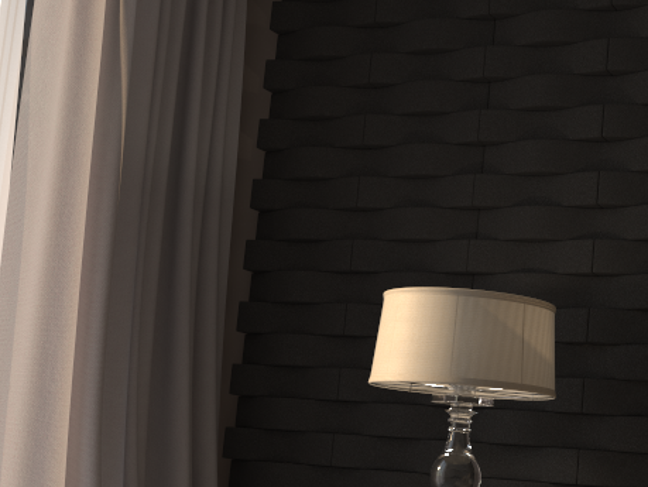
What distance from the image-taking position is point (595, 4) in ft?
11.9

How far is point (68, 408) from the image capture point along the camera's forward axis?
11.1 feet

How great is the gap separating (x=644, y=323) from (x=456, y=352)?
76cm

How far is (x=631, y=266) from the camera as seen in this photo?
3.41 m

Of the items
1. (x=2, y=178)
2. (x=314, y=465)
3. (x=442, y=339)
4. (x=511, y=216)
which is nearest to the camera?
(x=442, y=339)

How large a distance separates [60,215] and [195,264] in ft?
2.06

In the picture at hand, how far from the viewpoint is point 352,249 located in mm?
3907

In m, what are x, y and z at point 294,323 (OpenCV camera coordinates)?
(-0.09, 0.25, 4.01)

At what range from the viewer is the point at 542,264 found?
358 cm

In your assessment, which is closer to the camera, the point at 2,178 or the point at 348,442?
the point at 2,178

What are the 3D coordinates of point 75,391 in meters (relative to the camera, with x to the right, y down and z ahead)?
(-0.64, 0.39, 3.48)

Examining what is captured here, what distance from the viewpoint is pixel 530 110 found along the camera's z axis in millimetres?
3697

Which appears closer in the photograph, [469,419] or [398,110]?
[469,419]

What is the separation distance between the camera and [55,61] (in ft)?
11.3

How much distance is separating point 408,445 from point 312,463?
1.05 feet

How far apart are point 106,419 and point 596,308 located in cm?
137

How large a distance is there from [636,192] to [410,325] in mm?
904

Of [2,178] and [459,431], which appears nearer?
[459,431]

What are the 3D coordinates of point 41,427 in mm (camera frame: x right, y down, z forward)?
(-700, 470, 3367)

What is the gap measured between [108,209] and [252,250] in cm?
67

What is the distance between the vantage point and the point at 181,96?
4.04 m

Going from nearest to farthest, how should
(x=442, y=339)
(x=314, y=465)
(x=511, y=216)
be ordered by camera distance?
(x=442, y=339), (x=511, y=216), (x=314, y=465)

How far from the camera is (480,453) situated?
11.6 feet
